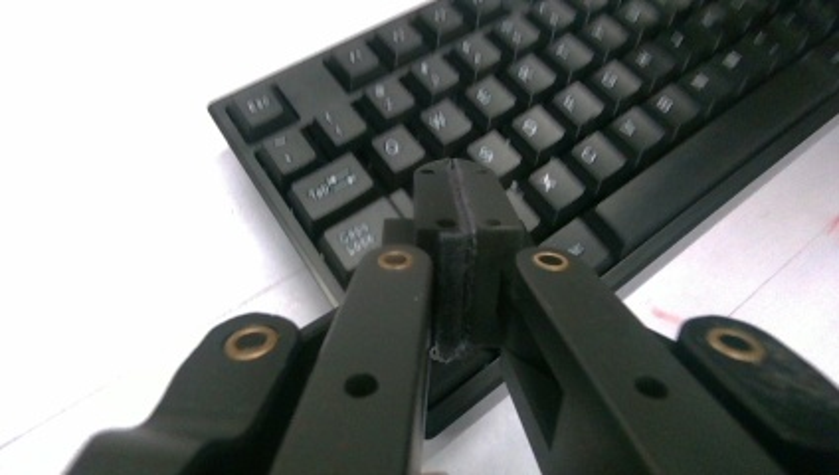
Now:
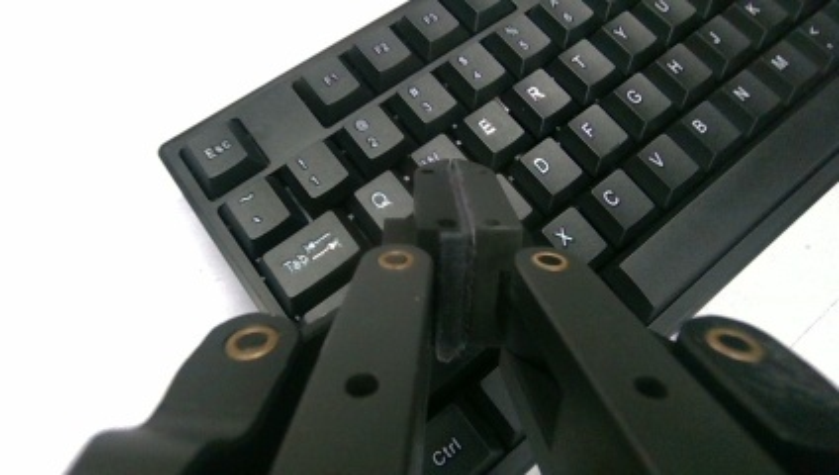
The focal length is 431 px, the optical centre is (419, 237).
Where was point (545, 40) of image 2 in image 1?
[534, 37]
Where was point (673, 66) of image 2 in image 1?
[641, 61]
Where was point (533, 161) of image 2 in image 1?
[522, 127]
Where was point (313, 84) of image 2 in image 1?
[341, 61]
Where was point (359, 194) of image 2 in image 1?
[375, 143]
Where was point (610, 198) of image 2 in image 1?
[587, 157]
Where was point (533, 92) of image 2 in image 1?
[523, 73]
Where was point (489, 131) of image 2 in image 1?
[485, 102]
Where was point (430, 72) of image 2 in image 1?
[438, 56]
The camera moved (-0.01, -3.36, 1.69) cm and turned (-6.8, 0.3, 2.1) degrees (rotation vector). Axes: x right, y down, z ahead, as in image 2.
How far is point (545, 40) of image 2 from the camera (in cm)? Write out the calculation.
Same point in image 1: (534, 37)
Lens distortion: small
Corrected for the turn = (534, 37) rotated by (6.8, -0.3, -2.1) degrees = (530, -33)
Parallax in y = -33 - 40 = -73 px
Pixels from centre = -33 - 237 = -270 px
Depth = (focal length × move down - pixels from centre × move ahead) / parallax = (431 × (-3.36) - (-270) × 1.69) / (-73) = (-1448.16 - (-456.3)) / (-73) = -991.86 / (-73) = 13.6 cm
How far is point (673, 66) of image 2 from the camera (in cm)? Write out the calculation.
Same point in image 1: (641, 61)
Lens distortion: small
Corrected for the turn = (641, 61) rotated by (6.8, -0.3, -2.1) degrees = (643, -10)
Parallax in y = -10 - 66 = -76 px
Pixels from centre = -10 - 237 = -247 px
Depth = (focal length × move down - pixels from centre × move ahead) / parallax = (431 × (-3.36) - (-247) × 1.69) / (-76) = (-1448.16 - (-417.43)) / (-76) = -1030.73 / (-76) = 13.6 cm
